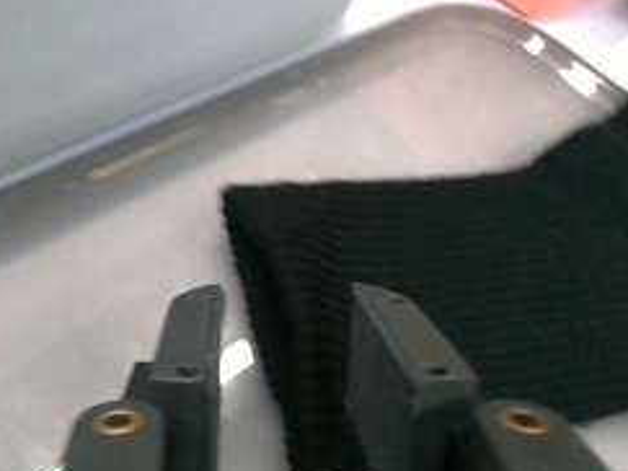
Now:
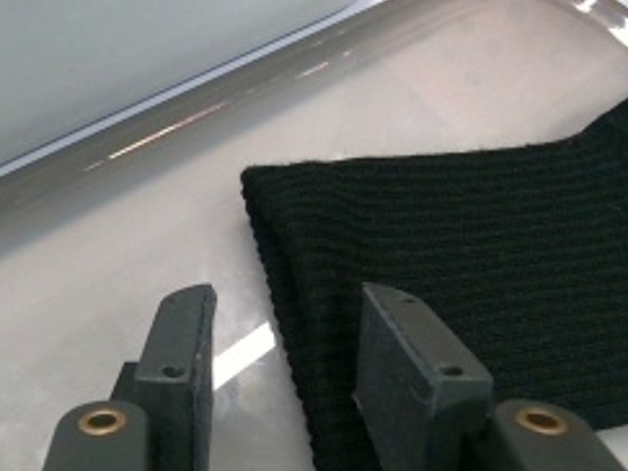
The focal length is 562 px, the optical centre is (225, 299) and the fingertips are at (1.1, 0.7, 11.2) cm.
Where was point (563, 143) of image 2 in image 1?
[513, 173]
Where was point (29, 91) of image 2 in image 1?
[15, 114]
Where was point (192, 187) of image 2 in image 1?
[170, 206]
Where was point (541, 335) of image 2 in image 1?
[492, 346]
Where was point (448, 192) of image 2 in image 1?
[410, 214]
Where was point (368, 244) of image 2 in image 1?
[339, 259]
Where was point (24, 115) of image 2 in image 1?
[8, 136]
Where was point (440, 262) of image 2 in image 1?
[402, 278]
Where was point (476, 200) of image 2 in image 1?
[435, 222]
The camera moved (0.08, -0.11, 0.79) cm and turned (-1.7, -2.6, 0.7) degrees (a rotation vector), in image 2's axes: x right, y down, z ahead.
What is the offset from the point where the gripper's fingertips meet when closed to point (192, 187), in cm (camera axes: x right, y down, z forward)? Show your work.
Match in image 1: (170, 206)
Lens distortion: small
Corrected for the turn = (170, 206) rotated by (1.7, 2.6, -0.7) degrees = (194, 190)
Disparity in y = 190 - 187 = 3 px, too small to triangulate
Depth by eye ~ 14.4 cm
Right of the camera = (x - centre x) * depth / focal length = (192 - 225) * 14.4 / 562 = -0.8 cm
Down from the camera = (y - centre y) * depth / focal length = (187 - 299) * 14.4 / 562 = -2.9 cm
Offset = (right, down, depth) - fingertips = (-0.8, -2.9, 14.4) - (1.1, 0.7, 11.2) = (-1.9, -3.6, 3.2) cm
Between the fingers? no
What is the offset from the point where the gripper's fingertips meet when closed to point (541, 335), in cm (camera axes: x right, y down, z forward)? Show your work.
Match in image 1: (492, 346)
Lens distortion: small
Corrected for the turn = (492, 346) rotated by (1.7, 2.6, -0.7) degrees = (524, 327)
Disparity in x = 524 - 541 = -17 px
Pixels from centre = 524 - 225 = 299 px
Depth = (focal length * move right - pixels from centre * move ahead) / disparity = (562 * 0.08 - 299 * 0.79) / (-17) = (44.96 - 236.21) / (-17) = -191.25 / (-17) = 11.2 cm
Right of the camera = (x - centre x) * depth / focal length = (541 - 225) * 11.2 / 562 = 6.3 cm
Down from the camera = (y - centre y) * depth / focal length = (335 - 299) * 11.2 / 562 = 0.7 cm
Offset = (right, down, depth) - fingertips = (6.3, 0.7, 11.2) - (1.1, 0.7, 11.2) = (5.2, 0.0, 0.0) cm
Between the fingers? no
